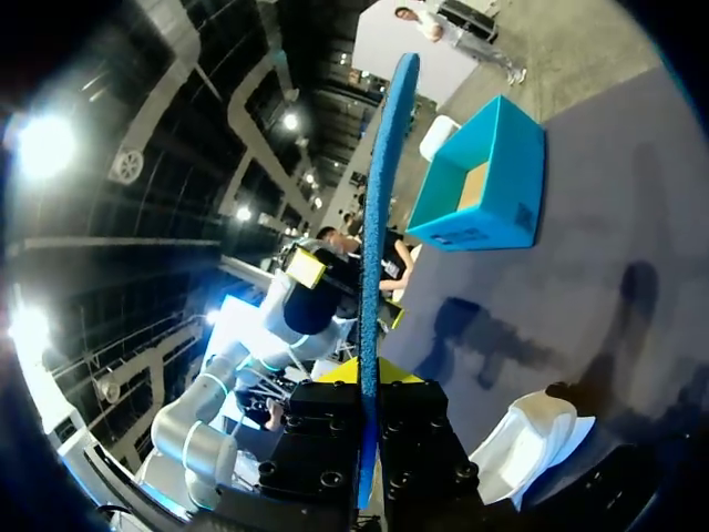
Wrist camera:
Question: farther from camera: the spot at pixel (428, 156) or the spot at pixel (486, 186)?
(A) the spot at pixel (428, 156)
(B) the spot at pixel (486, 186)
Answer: (A)

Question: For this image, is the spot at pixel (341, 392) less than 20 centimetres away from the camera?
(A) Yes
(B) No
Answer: (A)

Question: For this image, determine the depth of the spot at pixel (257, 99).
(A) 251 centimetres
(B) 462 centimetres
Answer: (B)

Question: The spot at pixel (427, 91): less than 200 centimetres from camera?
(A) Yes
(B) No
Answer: (B)

